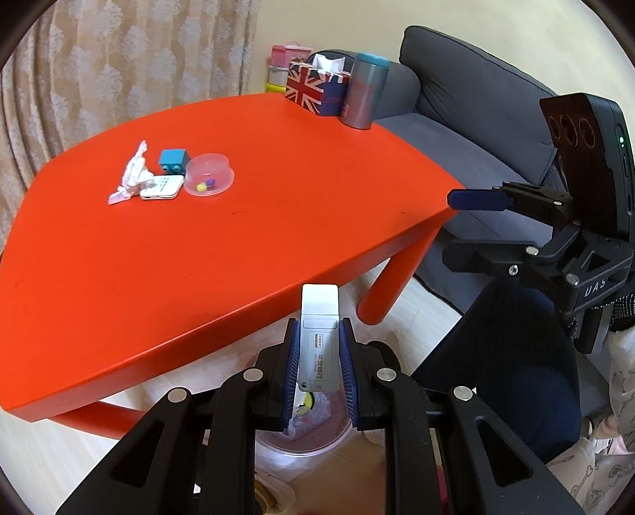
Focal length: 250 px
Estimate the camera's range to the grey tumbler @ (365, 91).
383 mm.
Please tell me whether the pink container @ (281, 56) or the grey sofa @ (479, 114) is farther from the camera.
The pink container.
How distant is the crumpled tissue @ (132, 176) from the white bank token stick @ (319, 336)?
253 mm.
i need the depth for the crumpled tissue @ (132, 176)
205 mm.
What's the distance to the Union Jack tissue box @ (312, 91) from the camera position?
436 mm.
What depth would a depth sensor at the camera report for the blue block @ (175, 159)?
236 mm.
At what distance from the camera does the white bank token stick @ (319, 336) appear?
118 mm.
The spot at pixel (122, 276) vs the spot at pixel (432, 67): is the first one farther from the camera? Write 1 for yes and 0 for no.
0
